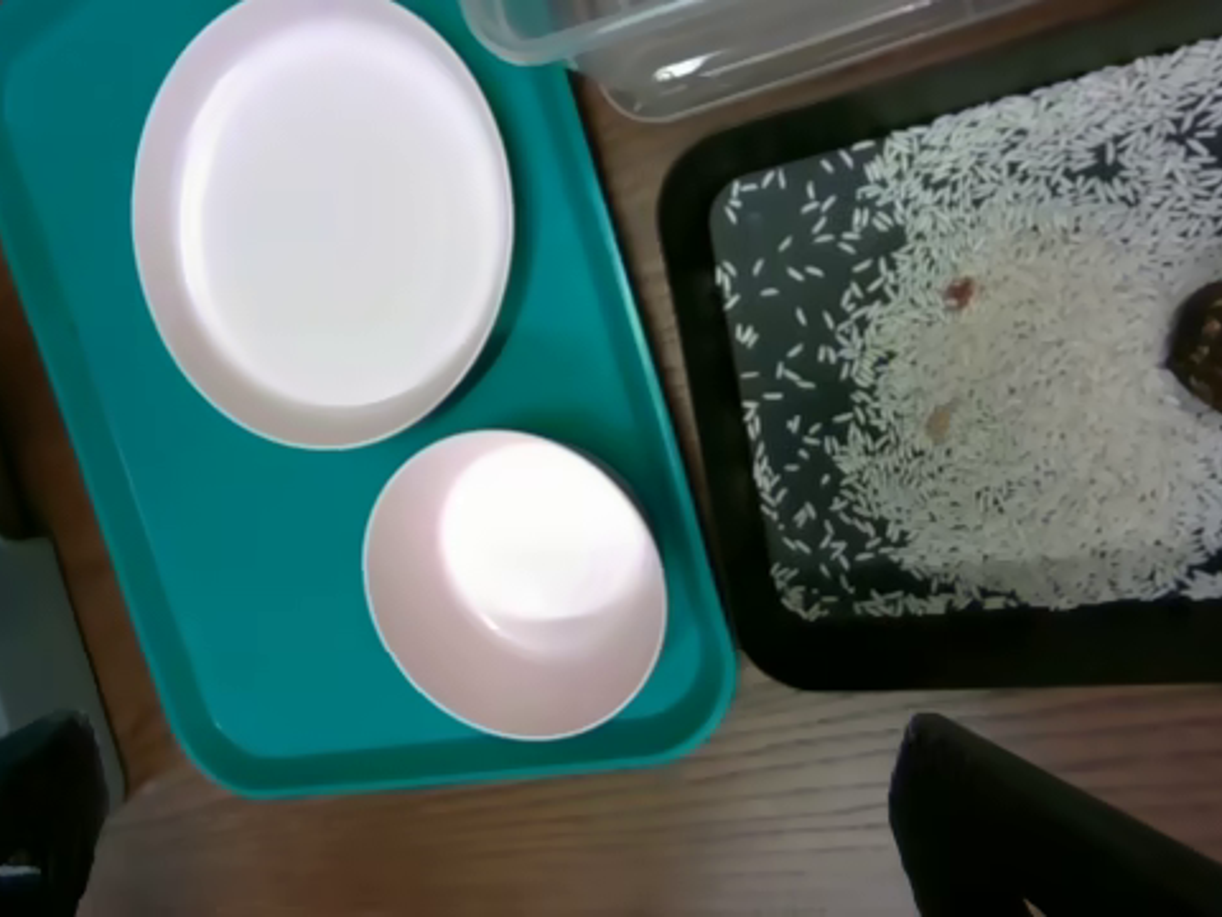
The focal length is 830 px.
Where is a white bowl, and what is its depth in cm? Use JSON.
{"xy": [515, 576], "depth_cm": 35.5}
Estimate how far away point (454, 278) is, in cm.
33.6
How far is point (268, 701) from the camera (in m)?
0.429
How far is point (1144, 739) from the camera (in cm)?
27.6
